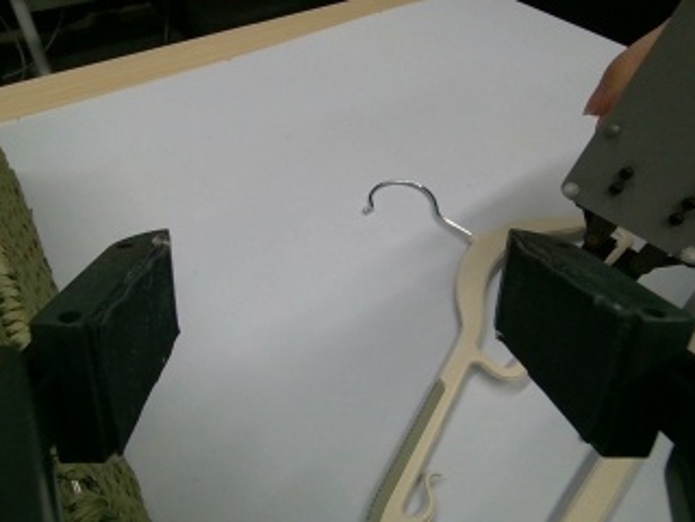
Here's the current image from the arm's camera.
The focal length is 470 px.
Let me know the depth of point 531,455. Give it in millimeters. -> 230mm
Let me know the depth of point 563,336. Give it in millimeters. -> 88mm
Let me know the depth of point 72,175. Give it in millimeters. -> 321mm
Let me know the depth of point 233,151. Give it in millimeters. -> 360mm
Let me know the depth of point 693,148. Give it in millimeters. -> 182mm
